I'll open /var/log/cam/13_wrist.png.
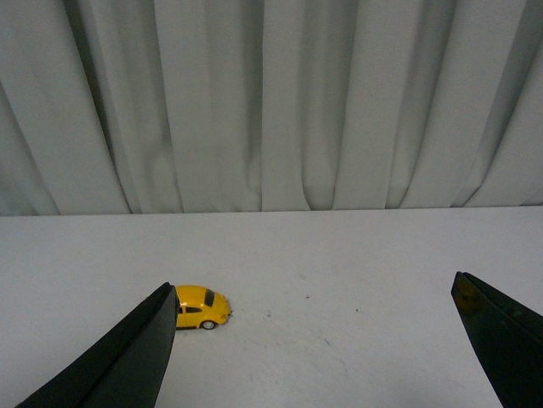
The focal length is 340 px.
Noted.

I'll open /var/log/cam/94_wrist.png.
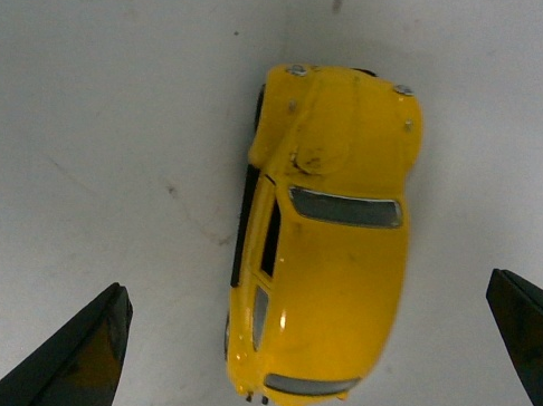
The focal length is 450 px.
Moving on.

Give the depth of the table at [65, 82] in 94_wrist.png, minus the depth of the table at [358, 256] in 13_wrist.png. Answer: -15.6 in
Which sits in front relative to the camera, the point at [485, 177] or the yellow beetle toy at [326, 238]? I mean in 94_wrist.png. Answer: The yellow beetle toy at [326, 238]
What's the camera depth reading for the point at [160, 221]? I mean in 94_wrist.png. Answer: 5.4 in
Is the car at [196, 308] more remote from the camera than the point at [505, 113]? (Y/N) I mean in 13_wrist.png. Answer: N
